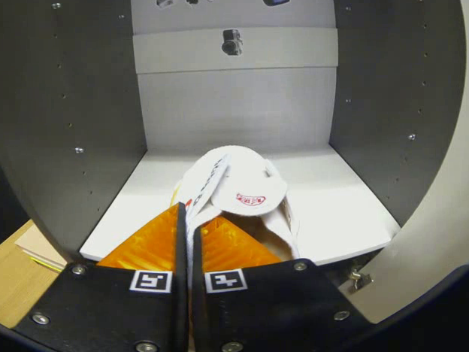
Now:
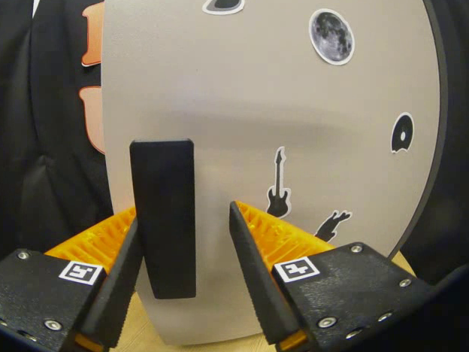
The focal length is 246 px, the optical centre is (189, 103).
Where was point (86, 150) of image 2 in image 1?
hidden
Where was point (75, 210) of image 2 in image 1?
hidden
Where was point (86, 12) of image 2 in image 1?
out of view
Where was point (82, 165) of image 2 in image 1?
hidden
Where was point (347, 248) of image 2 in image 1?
on the gripper
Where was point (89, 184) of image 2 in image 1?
hidden
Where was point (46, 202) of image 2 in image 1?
[4, 174]
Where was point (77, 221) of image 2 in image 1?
hidden
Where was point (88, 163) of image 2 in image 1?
hidden
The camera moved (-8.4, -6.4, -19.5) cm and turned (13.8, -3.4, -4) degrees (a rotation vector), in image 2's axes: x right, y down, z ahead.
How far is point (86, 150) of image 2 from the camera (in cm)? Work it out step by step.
Match in image 1: hidden, so can't triangulate
Depth ≈ 91.6 cm
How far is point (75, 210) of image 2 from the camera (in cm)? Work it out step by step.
Match in image 1: hidden, so can't triangulate
Depth ≈ 92.8 cm
